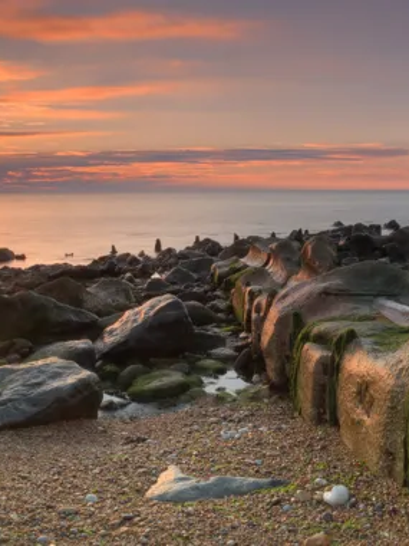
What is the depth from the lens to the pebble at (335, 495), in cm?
641.4
